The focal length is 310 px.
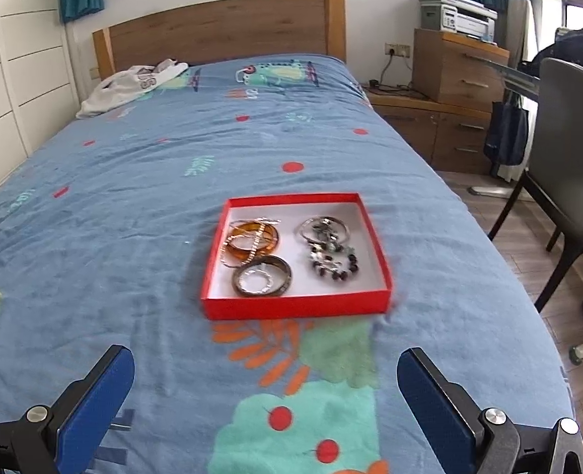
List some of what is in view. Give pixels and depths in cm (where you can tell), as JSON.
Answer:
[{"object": "dark chair", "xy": [576, 166]}, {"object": "dark bangle", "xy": [261, 281]}, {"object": "shallow red box", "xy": [294, 308], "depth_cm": 31.9}, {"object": "amber bangle", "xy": [254, 237]}, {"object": "beaded bracelet", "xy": [332, 262]}]

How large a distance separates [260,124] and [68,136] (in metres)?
0.867

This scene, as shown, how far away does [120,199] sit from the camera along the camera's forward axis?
53.6cm

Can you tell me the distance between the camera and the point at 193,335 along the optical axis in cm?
31.2

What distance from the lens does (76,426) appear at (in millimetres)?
55

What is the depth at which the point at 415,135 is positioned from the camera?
1612mm

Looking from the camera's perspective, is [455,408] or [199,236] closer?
[455,408]

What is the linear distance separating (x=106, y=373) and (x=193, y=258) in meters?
0.333

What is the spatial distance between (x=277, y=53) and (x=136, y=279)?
169.1 centimetres

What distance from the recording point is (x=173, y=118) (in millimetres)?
973

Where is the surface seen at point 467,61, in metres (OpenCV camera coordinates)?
(0.988, -0.981, 1.311)

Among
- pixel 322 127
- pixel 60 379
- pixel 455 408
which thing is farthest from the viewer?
pixel 322 127

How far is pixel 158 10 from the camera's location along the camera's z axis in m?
1.410

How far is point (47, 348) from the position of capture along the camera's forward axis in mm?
287

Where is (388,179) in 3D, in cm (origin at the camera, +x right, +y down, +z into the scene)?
(18.9, -11.2, 57.5)

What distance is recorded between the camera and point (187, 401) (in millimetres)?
255

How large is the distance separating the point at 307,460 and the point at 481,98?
192.9 centimetres

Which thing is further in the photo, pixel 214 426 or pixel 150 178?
pixel 150 178
